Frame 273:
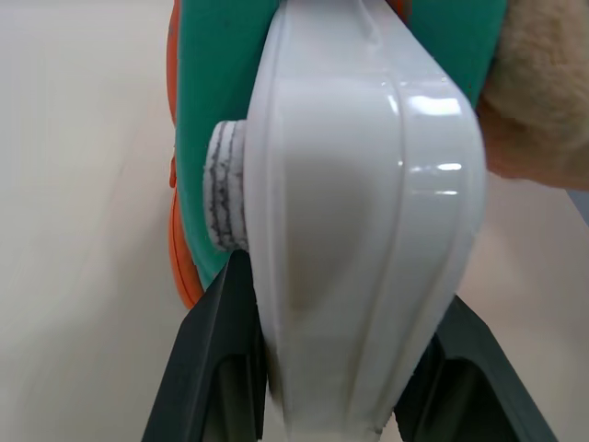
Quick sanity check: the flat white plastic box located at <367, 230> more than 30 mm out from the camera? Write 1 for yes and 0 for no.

1

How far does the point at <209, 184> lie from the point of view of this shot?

~65 mm

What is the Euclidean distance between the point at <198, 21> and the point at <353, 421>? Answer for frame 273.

~90 mm

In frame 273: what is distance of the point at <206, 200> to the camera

~66 mm

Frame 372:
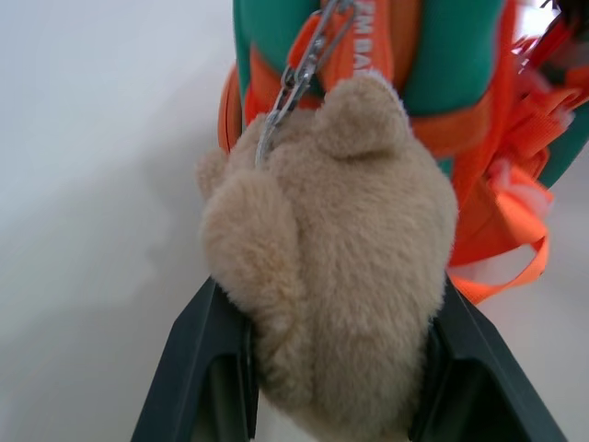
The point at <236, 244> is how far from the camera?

~65 mm

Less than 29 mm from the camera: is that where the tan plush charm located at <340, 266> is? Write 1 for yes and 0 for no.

0

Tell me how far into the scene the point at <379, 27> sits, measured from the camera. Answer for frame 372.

~76 mm

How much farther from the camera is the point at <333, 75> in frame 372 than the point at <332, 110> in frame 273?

20 mm

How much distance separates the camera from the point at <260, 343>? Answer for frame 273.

~64 mm

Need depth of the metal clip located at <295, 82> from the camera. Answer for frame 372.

~82 mm

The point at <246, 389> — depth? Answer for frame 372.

~64 mm

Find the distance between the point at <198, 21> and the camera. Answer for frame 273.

~79 mm

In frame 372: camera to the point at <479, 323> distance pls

~66 mm

